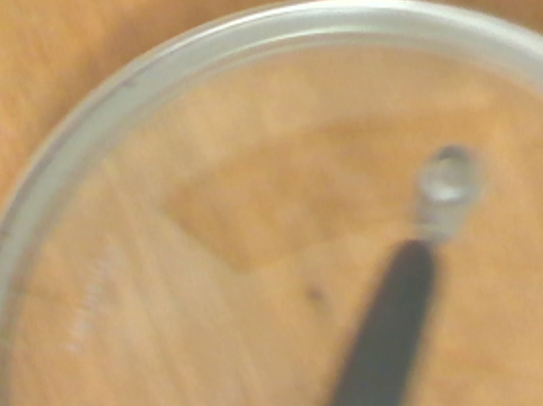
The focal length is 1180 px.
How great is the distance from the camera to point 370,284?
0.256 m

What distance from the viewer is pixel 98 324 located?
26.1 cm

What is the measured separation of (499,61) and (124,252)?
0.092 m

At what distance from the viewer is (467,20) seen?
0.820ft

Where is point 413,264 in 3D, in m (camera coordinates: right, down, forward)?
(0.030, 0.013, 0.252)

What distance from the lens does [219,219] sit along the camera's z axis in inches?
10.24

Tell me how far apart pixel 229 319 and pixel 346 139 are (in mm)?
47

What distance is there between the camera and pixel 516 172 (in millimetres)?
255

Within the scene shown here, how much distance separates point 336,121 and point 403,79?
0.057ft

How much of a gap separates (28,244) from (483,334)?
0.330 ft

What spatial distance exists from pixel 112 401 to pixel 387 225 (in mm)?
71

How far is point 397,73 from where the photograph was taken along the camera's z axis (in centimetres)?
25.8

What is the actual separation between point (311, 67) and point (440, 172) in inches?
1.44

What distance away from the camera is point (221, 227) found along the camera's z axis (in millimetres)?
260

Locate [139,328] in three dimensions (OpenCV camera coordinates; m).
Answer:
(-0.029, 0.028, 0.260)

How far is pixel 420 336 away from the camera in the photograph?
0.250m

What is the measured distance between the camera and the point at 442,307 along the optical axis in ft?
0.836

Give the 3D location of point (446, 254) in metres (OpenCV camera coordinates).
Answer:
(0.038, 0.011, 0.255)
